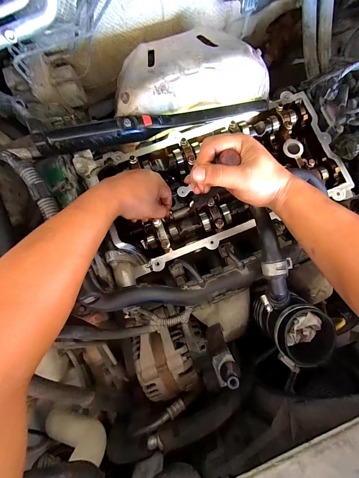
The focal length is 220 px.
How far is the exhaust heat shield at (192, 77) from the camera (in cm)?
38.1
